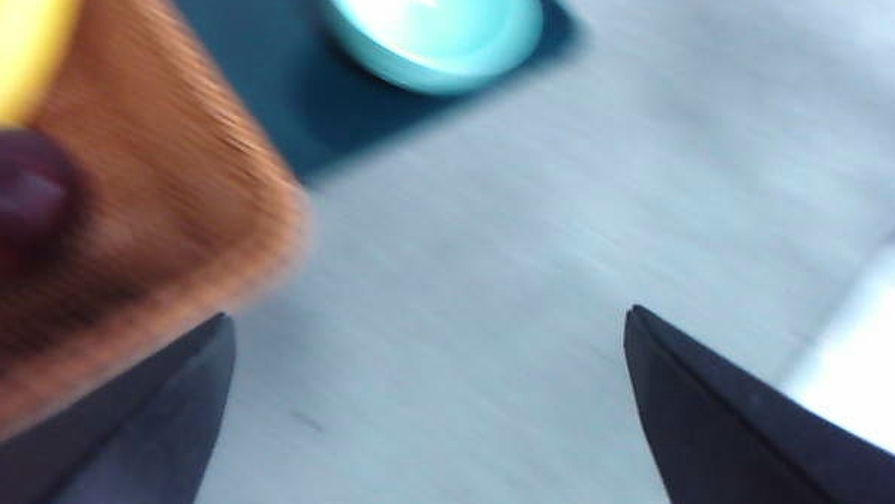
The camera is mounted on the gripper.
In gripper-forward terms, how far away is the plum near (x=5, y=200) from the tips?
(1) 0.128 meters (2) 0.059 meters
(1)
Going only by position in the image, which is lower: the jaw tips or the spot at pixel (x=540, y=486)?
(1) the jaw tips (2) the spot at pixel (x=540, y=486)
(2)
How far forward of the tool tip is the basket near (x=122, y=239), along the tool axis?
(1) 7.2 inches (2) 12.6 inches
(1)
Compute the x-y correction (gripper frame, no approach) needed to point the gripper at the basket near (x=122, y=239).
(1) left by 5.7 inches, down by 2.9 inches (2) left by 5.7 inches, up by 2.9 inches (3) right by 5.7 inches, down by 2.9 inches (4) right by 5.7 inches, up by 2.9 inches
(1)
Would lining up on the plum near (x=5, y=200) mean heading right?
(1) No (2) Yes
(1)
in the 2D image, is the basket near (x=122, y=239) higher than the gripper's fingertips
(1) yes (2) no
(1)
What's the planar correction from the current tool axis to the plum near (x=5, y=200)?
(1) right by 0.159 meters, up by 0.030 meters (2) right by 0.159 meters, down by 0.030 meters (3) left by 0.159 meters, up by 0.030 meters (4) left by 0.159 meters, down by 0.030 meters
(4)
